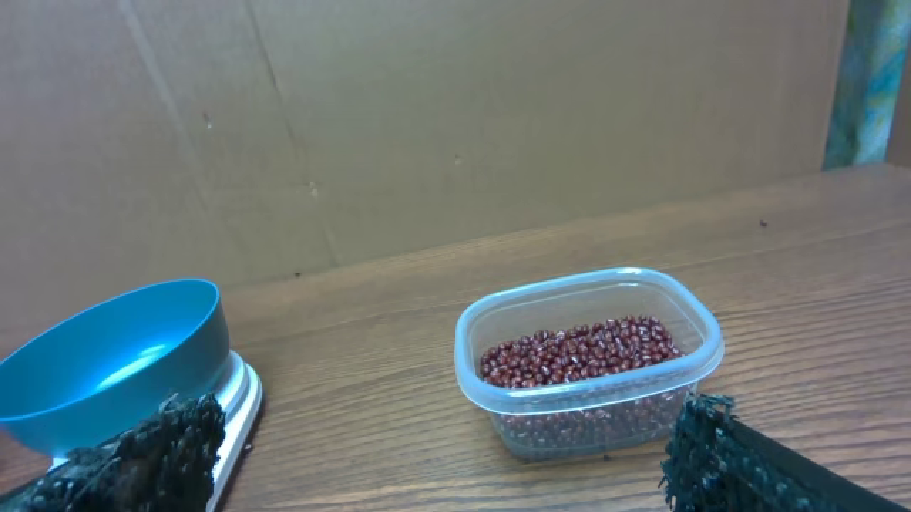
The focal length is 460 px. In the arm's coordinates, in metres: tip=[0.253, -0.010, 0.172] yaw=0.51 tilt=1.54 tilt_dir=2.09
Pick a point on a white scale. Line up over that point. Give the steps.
White scale: pixel (238, 386)
Going straight down, the gripper lands: below the image
Offset right in the image ≈ -0.211 m
Offset up in the image ≈ 0.219 m
Image right, in the arm's axes = (cos(yaw), sin(yaw)) = (cos(0.51), sin(0.51)) = (0.873, 0.488)
Image up, in the arm's axes = (-sin(yaw), cos(yaw)) = (-0.488, 0.873)
Move = offset right × image right + offset up × image up = -0.211 × (0.873, 0.488) + 0.219 × (-0.488, 0.873) = (-0.291, 0.088) m
New position = tip + move = (0.253, -0.010) + (-0.291, 0.088) = (-0.038, 0.078) m
Distance to move = √((-0.291)² + 0.088²) = 0.304 m
Lined up before the move (within 0.02 m)? 0.304 ≥ 0.02, so no
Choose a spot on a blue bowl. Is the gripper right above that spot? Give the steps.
Blue bowl: pixel (137, 350)
Going straight down, the gripper lands: below the image
Offset right in the image ≈ -0.323 m
Offset up in the image ≈ 0.266 m
Image right, in the arm's axes = (cos(yaw), sin(yaw)) = (cos(0.51), sin(0.51)) = (0.873, 0.488)
Image up, in the arm's axes = (-sin(yaw), cos(yaw)) = (-0.488, 0.873)
Move = offset right × image right + offset up × image up = -0.323 × (0.873, 0.488) + 0.266 × (-0.488, 0.873) = (-0.412, 0.075) m
New position = tip + move = (0.253, -0.010) + (-0.412, 0.075) = (-0.159, 0.065) m
Distance to move = √((-0.412)² + 0.075²) = 0.419 m
Lined up (within 0.02 m)? 0.419 ≥ 0.02, so no
